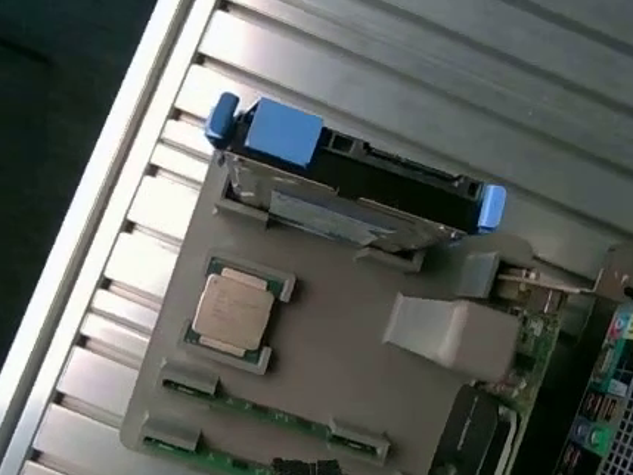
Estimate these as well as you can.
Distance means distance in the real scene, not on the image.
The spot at <453, 419> and the spot at <604, 350> are 4.2 inches apart.
A straight line from the spot at <511, 360> to the spot at <2, 199> would be 47.0 inches long.
The distance from the camera to the spot at <303, 425> comes out to 14.0 inches.
Checking the spot at <511, 360> against the spot at <2, 199>, the one with less depth is the spot at <511, 360>.
Of the spot at <47, 64> and the spot at <453, 419>, the shallower in depth is the spot at <453, 419>.
The camera sees the spot at <481, 421> at a depth of 12.2 inches.
The z-distance from the camera to the spot at <604, 350> is 14.4 inches.
